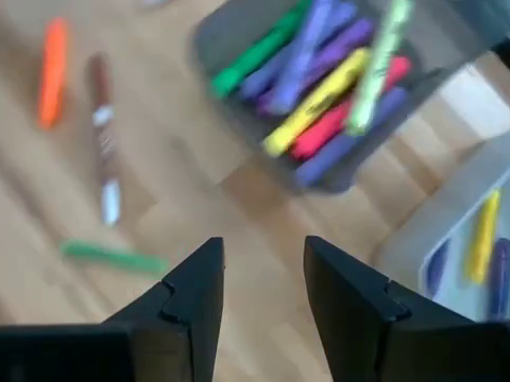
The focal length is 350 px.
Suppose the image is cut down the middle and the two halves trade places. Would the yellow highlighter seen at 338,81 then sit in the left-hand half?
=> Yes.
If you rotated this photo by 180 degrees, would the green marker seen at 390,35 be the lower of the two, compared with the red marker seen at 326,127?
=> Yes.
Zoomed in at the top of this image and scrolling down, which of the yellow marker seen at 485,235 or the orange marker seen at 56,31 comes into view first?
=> The orange marker.
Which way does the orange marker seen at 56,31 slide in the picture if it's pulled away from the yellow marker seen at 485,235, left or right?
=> Left.
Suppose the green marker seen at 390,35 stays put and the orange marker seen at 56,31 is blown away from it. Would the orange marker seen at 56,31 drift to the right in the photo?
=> No.
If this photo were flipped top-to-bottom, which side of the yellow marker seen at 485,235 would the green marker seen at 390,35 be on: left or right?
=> Left.
